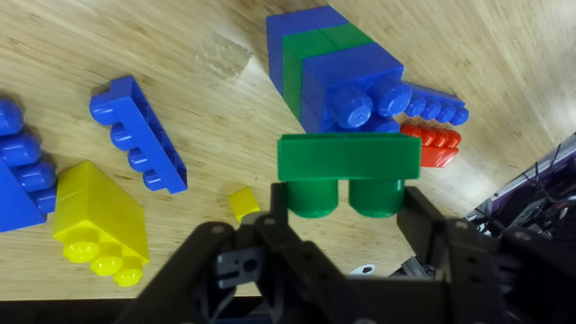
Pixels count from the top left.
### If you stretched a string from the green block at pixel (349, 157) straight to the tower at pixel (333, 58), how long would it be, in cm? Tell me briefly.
Straight line: 12.0 centimetres.

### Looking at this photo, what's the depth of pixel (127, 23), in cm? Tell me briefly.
Roughly 25.0 centimetres from the viewpoint.

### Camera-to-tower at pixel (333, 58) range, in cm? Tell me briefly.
That's 23.8 centimetres.

